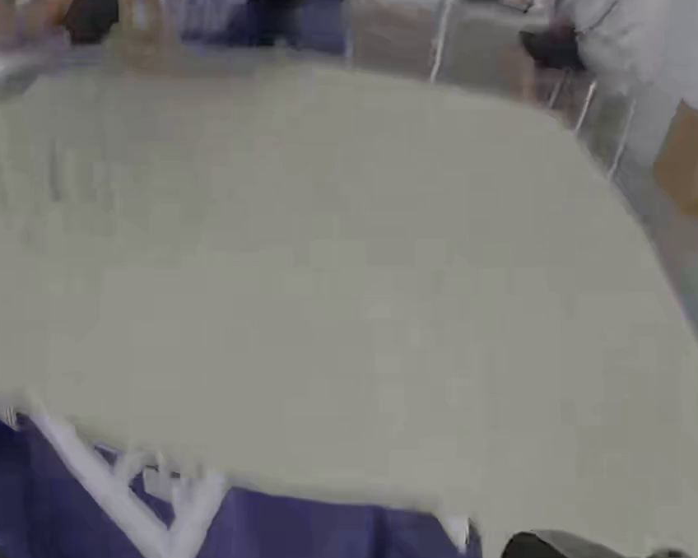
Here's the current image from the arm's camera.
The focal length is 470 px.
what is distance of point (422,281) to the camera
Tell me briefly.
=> The estimated depth of point (422,281) from the camera is 0.476 m.
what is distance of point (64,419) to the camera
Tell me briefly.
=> The estimated depth of point (64,419) from the camera is 0.297 m.
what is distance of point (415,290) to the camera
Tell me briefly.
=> The estimated depth of point (415,290) from the camera is 0.463 m.
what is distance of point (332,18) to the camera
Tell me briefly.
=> The estimated depth of point (332,18) from the camera is 1.177 m.
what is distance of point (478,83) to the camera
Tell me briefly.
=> The estimated depth of point (478,83) from the camera is 2.454 m.
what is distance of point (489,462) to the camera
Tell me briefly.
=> The estimated depth of point (489,462) from the camera is 0.330 m.
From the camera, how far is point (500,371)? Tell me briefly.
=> Point (500,371) sits 0.401 m from the camera.
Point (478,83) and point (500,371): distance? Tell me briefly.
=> Point (478,83) and point (500,371) are 2.440 m apart.
